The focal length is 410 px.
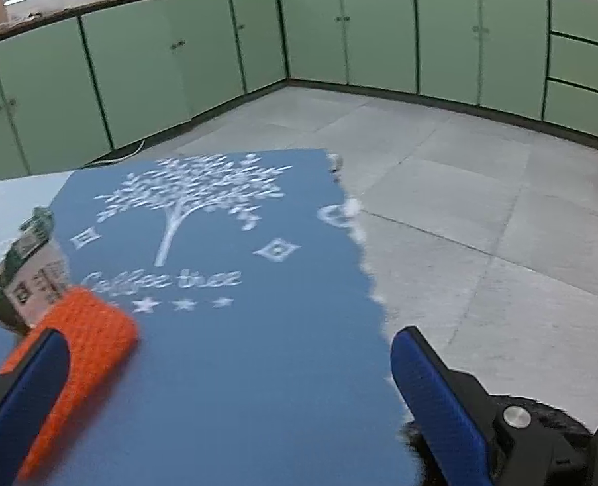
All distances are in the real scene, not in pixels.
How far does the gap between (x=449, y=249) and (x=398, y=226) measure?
0.177m

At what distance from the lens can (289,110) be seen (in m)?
2.164

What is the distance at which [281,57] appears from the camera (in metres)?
2.449

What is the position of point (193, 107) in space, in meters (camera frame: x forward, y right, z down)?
(2.023, -0.549, -0.725)

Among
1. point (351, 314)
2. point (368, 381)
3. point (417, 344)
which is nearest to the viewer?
point (417, 344)

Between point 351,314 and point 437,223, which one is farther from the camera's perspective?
point 437,223

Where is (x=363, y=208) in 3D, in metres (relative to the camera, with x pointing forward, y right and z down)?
(1.306, 0.210, -0.109)

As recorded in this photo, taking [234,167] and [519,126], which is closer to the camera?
[234,167]

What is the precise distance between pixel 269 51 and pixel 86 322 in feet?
8.093

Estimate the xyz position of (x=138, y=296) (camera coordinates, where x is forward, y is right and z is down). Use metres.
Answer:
(0.283, -0.118, 0.041)

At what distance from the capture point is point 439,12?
1748 millimetres

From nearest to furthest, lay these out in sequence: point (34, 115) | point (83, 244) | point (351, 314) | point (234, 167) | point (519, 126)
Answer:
point (351, 314) < point (83, 244) < point (234, 167) < point (34, 115) < point (519, 126)

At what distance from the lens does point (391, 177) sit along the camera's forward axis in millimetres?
1467

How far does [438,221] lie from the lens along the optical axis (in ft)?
4.017

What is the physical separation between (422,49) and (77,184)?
2010 mm

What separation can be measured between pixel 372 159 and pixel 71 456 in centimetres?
154.3

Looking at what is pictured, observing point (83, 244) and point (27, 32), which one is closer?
point (83, 244)

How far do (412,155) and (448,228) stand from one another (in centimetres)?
51.8

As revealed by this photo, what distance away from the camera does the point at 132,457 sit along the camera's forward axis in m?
0.181

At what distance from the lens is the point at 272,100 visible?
2.344 meters

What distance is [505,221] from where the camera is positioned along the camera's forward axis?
119.5cm

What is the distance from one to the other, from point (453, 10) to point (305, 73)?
1.086 m

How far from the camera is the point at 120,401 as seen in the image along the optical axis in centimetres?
20.9
